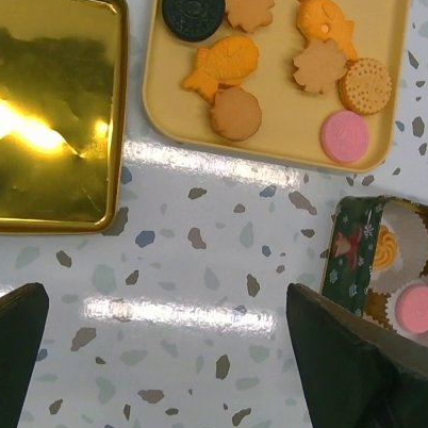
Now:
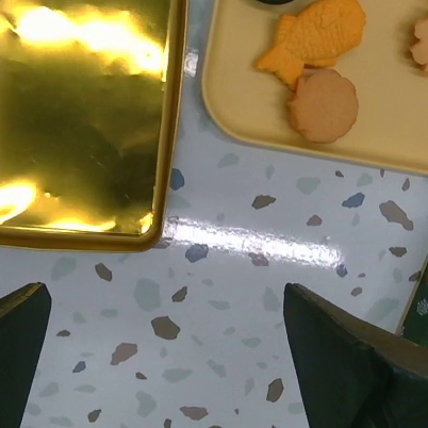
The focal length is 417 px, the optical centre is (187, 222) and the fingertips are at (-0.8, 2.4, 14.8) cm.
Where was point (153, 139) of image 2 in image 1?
[105, 143]
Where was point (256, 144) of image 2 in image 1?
[188, 142]
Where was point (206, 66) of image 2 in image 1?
[145, 84]
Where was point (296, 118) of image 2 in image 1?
[216, 122]
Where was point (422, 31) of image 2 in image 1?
[298, 62]
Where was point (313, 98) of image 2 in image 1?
[227, 107]
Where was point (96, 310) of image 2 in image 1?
[57, 296]
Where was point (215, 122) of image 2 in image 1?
[155, 127]
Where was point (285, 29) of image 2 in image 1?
[202, 57]
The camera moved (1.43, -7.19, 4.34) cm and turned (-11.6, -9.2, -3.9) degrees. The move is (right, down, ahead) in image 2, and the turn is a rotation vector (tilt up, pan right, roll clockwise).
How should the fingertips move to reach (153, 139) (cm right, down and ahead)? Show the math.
Match in image 1: (105, 143)
Lens distortion: small
Without the rotation = (105, 143) rotated by (11.6, 9.2, 3.9) degrees = (179, 50)
Disparity in y = 50 − 139 = -89 px
Pixels from centre = 50 − 222 = -172 px
Depth = (focal length × move down − pixels from centre × move ahead) ÷ disparity = (417 × (-7.19) − (-172) × 4.34) ÷ (-89) = (-2998.23 − (-746.48)) ÷ (-89) = -2251.75 ÷ (-89) = 25.3 cm
Right of the camera = (x − centre x) × depth ÷ focal length = (153 − 187) × 25.3 ÷ 417 = -2.1 cm
Down from the camera = (y − centre y) × depth ÷ focal length = (139 − 222) × 25.3 ÷ 417 = -5.0 cm
Offset = (right, down, depth) − fingertips = (-2.1, -5.0, 25.3) − (-0.8, 2.4, 14.8) = (-1.3, -7.4, 10.5) cm
Between the fingers? no
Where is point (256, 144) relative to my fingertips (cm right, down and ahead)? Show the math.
Match in image 1: (188, 142)
Lens distortion: small
Without the rotation = (188, 142) rotated by (11.6, 9.2, 3.9) degrees = (267, 50)
Disparity in y = 50 − 144 = -94 px
Pixels from centre = 50 − 222 = -172 px
Depth = (focal length × move down − pixels from centre × move ahead) ÷ disparity = (417 × (-7.19) − (-172) × 4.34) ÷ (-94) = (-2998.23 − (-746.48)) ÷ (-94) = -2251.75 ÷ (-94) = 24.0 cm
Right of the camera = (x − centre x) × depth ÷ focal length = (256 − 187) × 24.0 ÷ 417 = 4.0 cm
Down from the camera = (y − centre y) × depth ÷ focal length = (144 − 222) × 24.0 ÷ 417 = -4.5 cm
Offset = (right, down, depth) − fingertips = (4.0, -4.5, 24.0) − (-0.8, 2.4, 14.8) = (4.8, -6.9, 9.2) cm
Between the fingers? no
